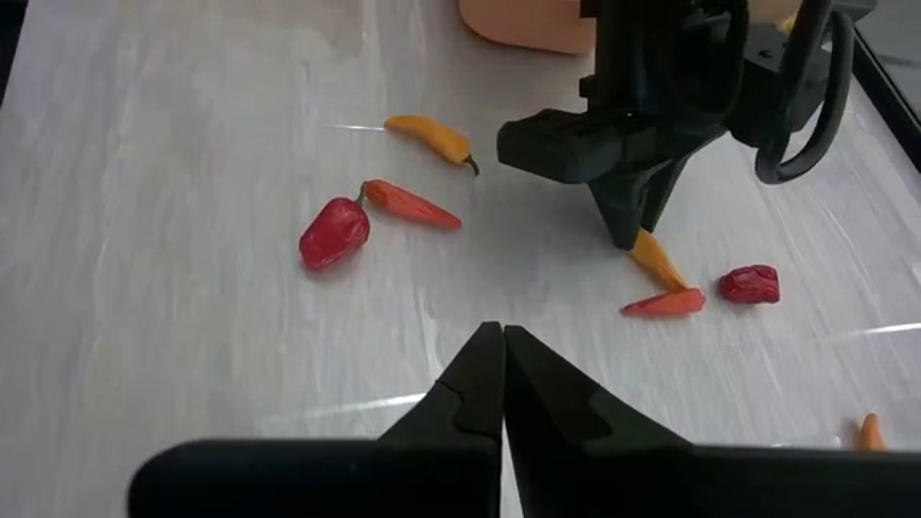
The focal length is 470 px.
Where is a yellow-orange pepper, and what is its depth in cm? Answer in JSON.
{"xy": [446, 141], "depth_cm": 28.6}
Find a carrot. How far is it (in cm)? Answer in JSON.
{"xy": [392, 199], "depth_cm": 25.7}
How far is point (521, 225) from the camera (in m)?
0.290
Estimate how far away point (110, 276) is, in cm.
21.0
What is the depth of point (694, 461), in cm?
3.6
